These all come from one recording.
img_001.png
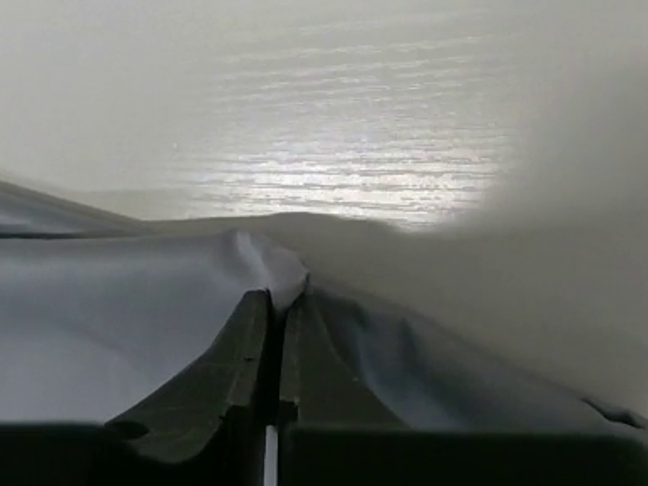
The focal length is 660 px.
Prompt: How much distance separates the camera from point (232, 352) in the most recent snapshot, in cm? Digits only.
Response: 10.4

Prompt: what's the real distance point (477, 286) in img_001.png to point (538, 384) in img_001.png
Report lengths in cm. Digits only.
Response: 2.4

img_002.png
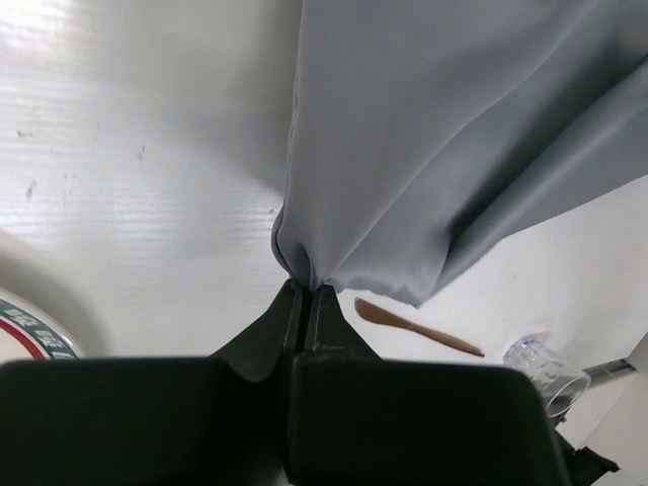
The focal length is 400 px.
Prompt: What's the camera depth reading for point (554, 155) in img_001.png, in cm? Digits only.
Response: 13.2

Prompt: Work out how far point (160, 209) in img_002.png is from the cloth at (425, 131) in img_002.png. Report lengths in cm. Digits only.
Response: 15.2

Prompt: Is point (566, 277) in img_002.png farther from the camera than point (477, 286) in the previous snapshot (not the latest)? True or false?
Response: True

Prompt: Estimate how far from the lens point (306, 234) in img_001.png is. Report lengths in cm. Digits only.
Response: 15.9

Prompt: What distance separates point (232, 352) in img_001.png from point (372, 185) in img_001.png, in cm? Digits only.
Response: 6.0

